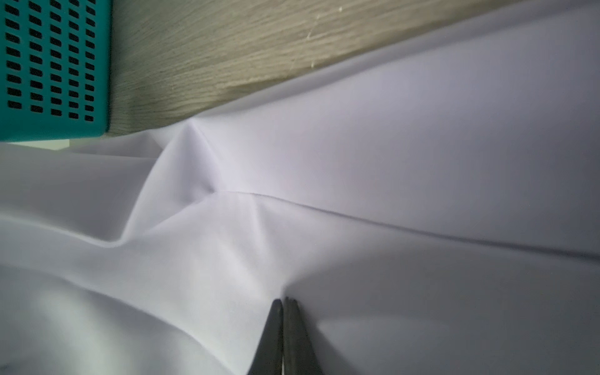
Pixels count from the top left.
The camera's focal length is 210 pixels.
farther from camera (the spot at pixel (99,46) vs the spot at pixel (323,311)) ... the spot at pixel (99,46)
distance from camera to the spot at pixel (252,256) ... 106 mm
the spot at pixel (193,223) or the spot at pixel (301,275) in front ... the spot at pixel (301,275)
